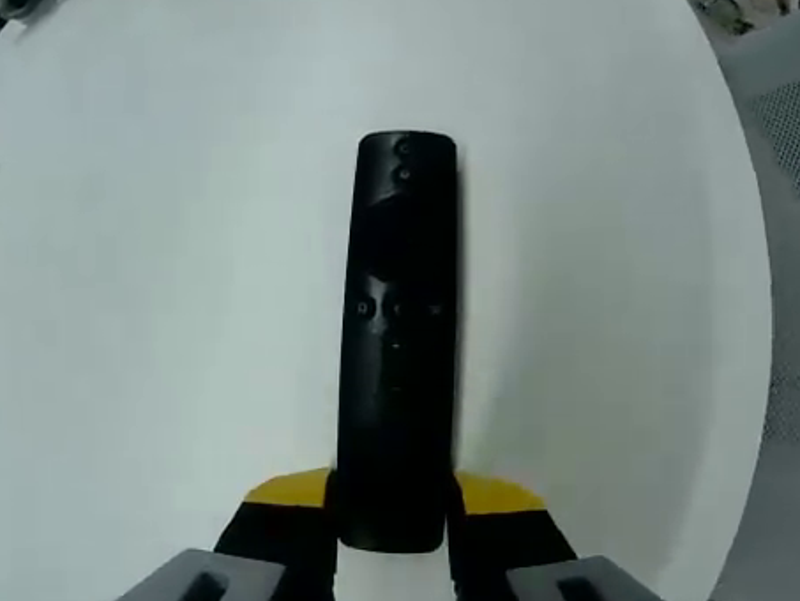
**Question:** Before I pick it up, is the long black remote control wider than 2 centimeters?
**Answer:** yes

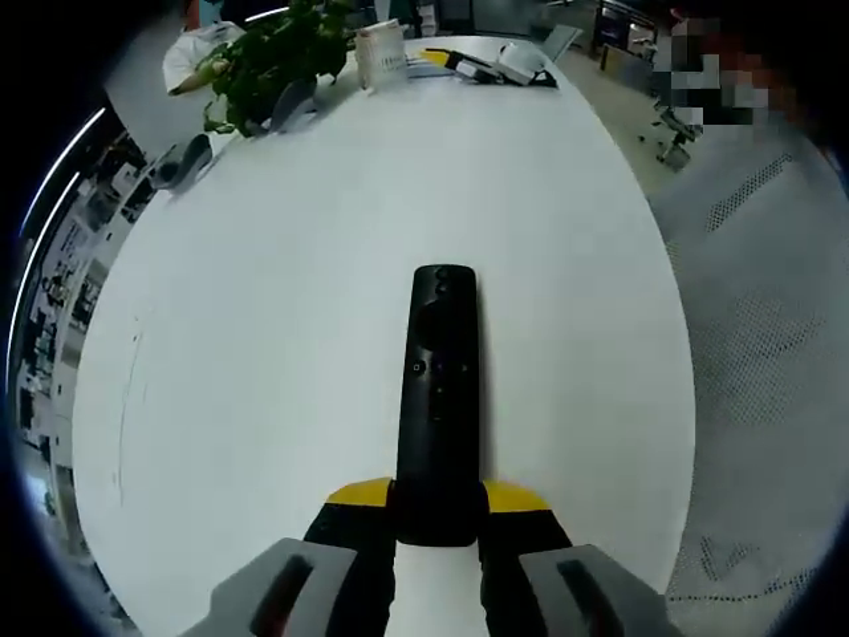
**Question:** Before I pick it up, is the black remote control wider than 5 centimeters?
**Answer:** no

